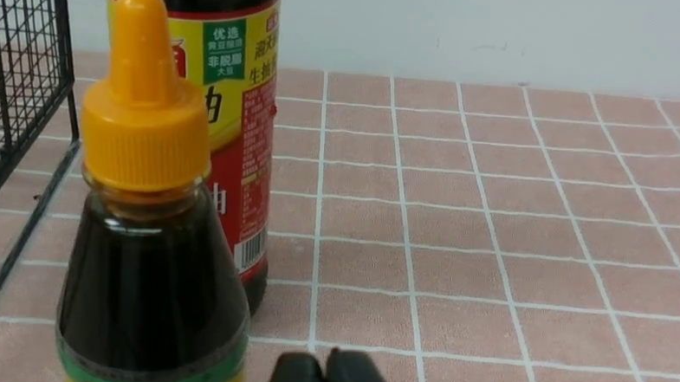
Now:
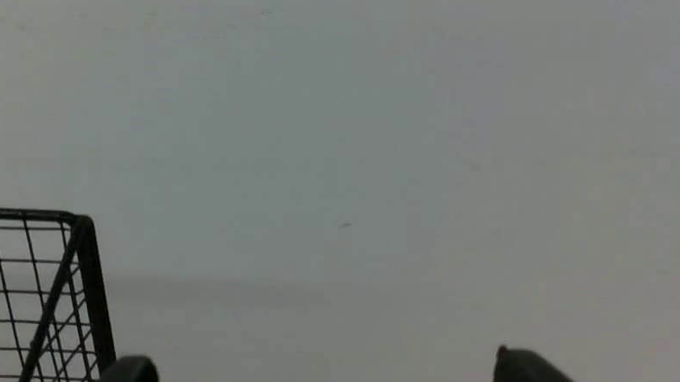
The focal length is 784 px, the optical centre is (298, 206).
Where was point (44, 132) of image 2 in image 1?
out of view
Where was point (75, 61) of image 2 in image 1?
out of view
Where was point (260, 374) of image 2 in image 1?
out of view
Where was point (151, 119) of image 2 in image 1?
out of view
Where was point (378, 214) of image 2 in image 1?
out of view
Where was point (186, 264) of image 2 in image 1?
out of view
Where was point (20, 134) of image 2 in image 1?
out of view
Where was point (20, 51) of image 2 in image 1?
out of view
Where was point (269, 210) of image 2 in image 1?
out of view
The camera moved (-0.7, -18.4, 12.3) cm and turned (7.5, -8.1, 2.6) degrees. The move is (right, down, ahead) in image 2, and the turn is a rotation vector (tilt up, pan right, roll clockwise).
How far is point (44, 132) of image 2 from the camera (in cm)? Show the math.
Same point in image 1: out of view, so can't triangulate
Estimated depth: about 40.3 cm
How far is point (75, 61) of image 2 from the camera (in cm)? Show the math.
Same point in image 1: out of view, so can't triangulate
Estimated depth: about 38.2 cm
